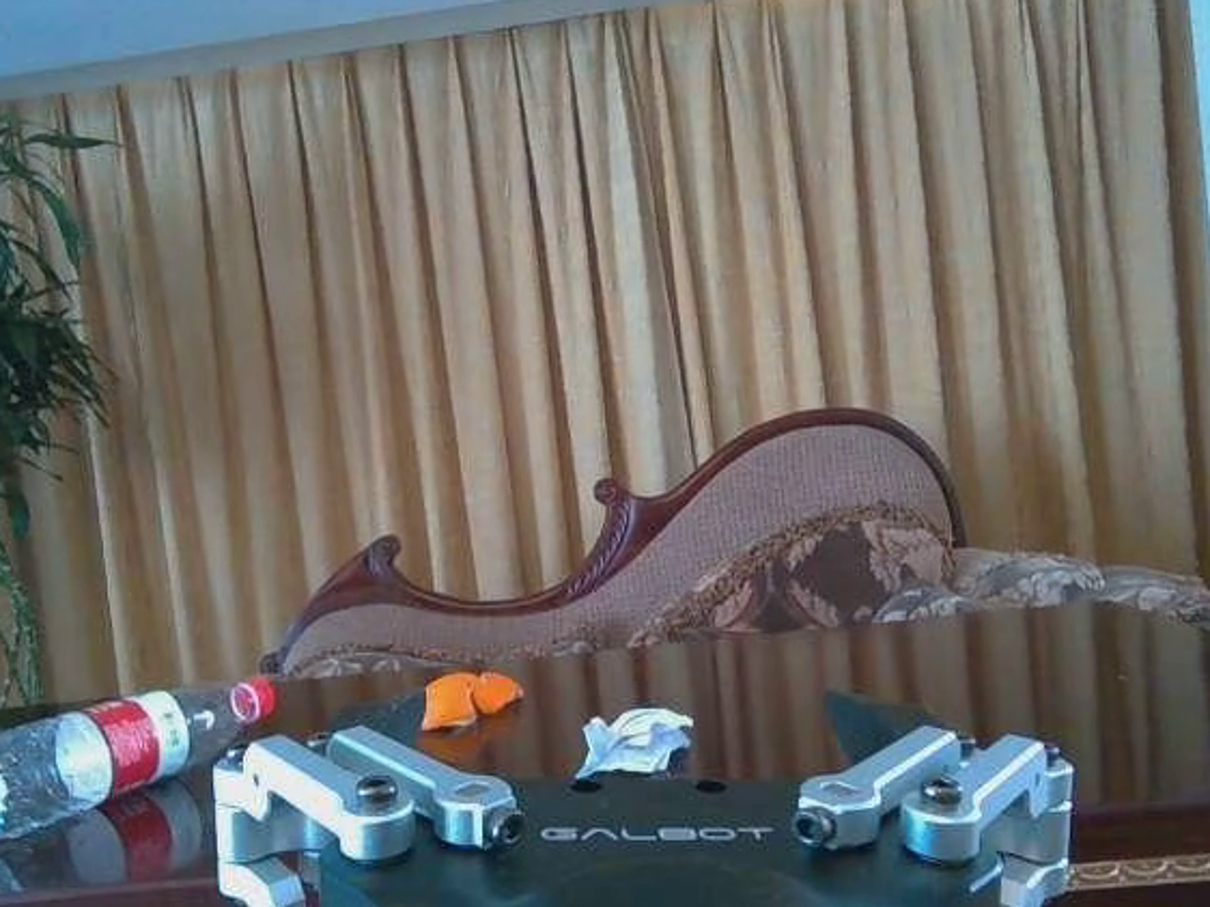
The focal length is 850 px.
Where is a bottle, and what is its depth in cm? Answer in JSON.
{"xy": [106, 750], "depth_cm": 53.4}
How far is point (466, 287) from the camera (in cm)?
255.0
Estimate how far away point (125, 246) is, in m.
2.61
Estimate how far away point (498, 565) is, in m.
2.58
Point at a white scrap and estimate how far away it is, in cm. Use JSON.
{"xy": [631, 742], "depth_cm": 50.6}
